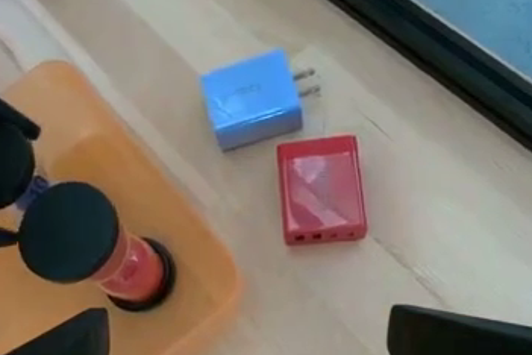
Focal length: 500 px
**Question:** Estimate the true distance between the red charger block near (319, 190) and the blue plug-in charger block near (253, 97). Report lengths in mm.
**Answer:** About 72 mm

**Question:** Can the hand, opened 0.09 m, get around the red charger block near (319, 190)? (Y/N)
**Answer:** Y

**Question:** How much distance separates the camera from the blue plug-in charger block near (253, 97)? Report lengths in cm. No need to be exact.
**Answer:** About 30 cm

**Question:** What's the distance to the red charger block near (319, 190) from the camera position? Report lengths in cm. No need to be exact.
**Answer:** About 27 cm

